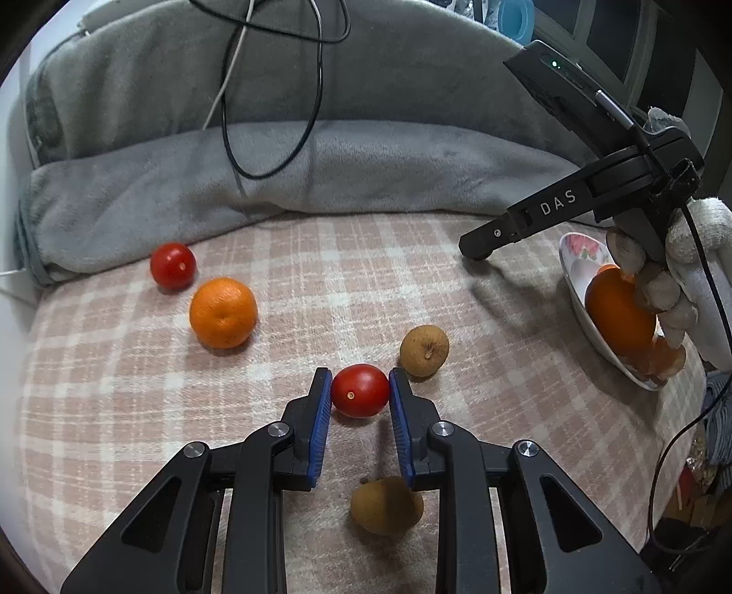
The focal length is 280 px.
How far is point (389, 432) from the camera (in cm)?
12.6
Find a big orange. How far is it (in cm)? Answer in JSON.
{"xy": [222, 314], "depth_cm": 12.2}
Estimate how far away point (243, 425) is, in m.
0.115
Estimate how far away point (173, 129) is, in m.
0.159
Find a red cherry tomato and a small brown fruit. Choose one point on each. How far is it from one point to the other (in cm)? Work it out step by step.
Red cherry tomato: at (359, 388), depth ≈ 10.8 cm
Small brown fruit: at (425, 345), depth ≈ 13.4 cm
Gap across the image ≈ 3.5 cm
Depth gap = 13.4 - 10.8 = 2.6 cm
Straight-line distance = √(gap across the image² + depth gap²) = √(3.5² + 2.6²) = 4.4 cm
